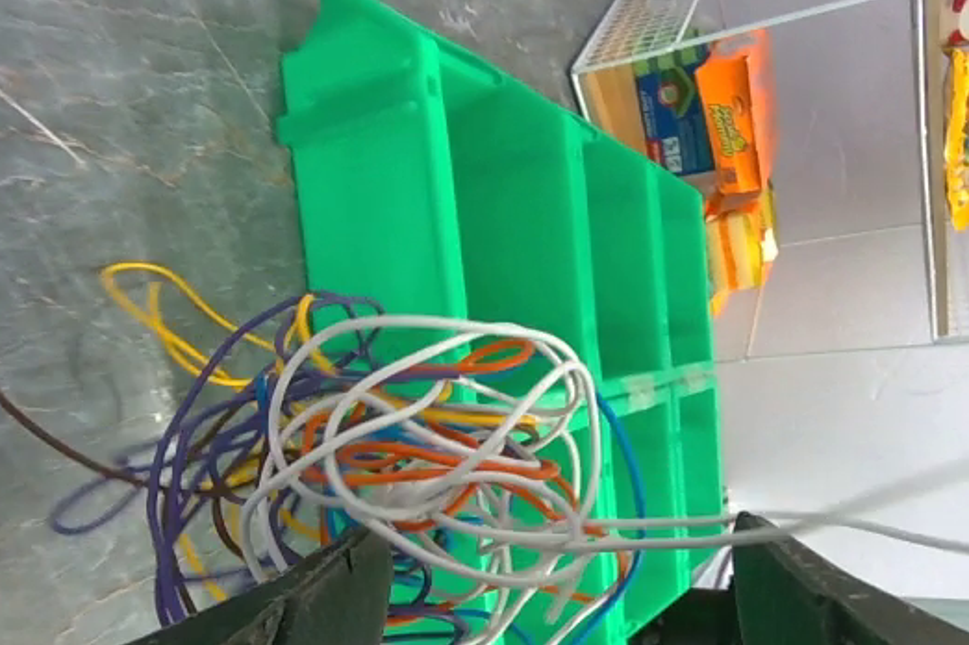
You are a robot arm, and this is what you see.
With respect to the gripper tips, the lateral displacement of the green tray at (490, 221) is 0.037 meters to the left.
The green tray lies ahead of the gripper tips, along the gripper axis, by 0.240 meters.
